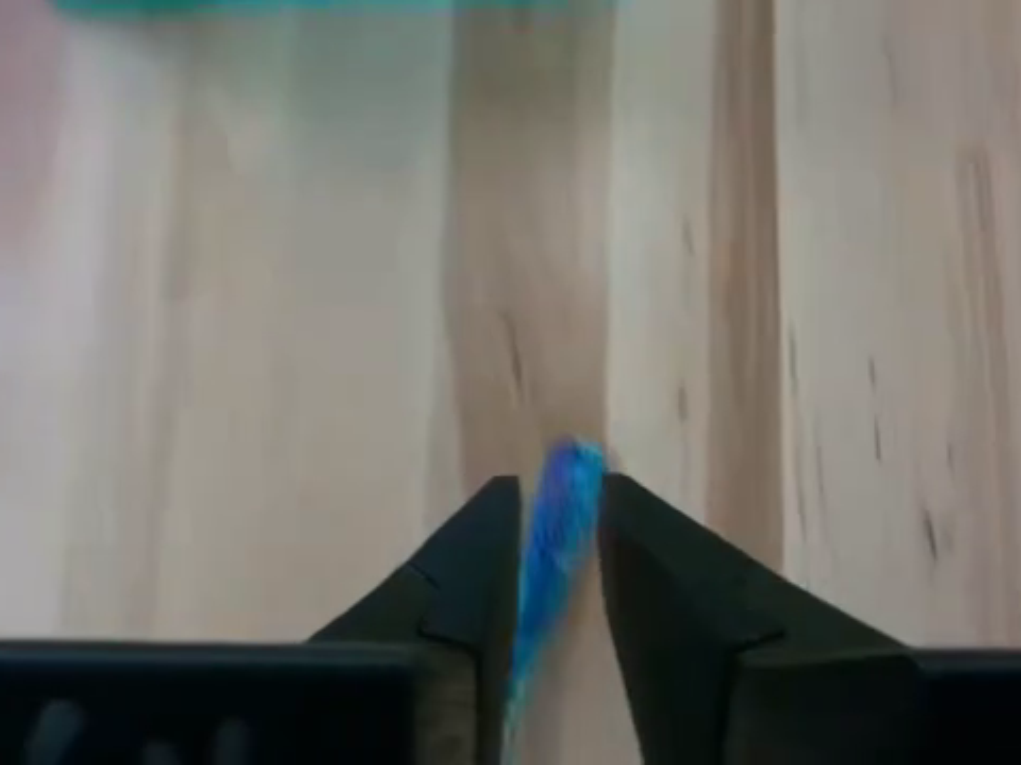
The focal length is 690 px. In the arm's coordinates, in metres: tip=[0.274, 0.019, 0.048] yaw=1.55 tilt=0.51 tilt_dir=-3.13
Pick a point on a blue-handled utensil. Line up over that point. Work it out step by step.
Blue-handled utensil: at (551, 540)
Where the gripper would land: (552, 506)
Offset right in the image ≈ -0.001 m
Offset up in the image ≈ -0.008 m
Image right, in the arm's axes = (cos(yaw), sin(yaw)) = (cos(1.55), sin(1.55)) = (0.021, 1.000)
Image up, in the arm's axes = (-sin(yaw), cos(yaw)) = (-1.000, 0.021)
Move = offset right * image right + offset up * image up = -0.001 * (0.021, 1.000) + (-0.008) * (-1.000, 0.021) = (0.008, -0.001) m
New position = tip + move = (0.274, 0.019) + (0.008, -0.001) = (0.282, 0.018) m
Length of the move = sqrt(0.008^2 + (-0.001)^2) = 0.008 m
Lined up before moving (within 0.02 m)? 0.008 < 0.02, so yes
